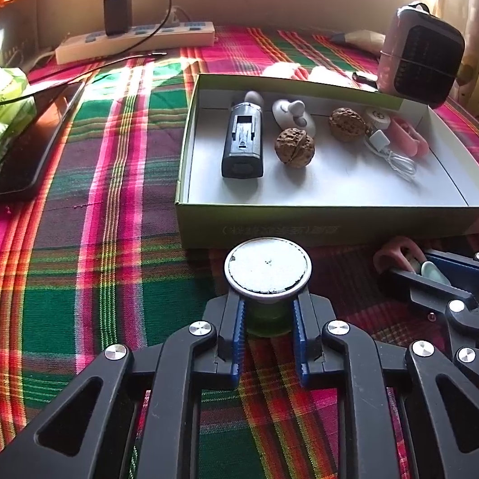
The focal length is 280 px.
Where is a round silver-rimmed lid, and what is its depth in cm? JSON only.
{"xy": [267, 266], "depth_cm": 10.4}
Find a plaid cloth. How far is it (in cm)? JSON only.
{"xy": [87, 258], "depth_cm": 12.8}
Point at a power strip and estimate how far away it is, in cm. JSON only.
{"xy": [132, 39], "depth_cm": 31.5}
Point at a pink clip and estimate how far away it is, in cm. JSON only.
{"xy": [409, 136], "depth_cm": 22.9}
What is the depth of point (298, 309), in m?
0.089
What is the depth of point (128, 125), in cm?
20.5
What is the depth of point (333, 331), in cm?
7.5
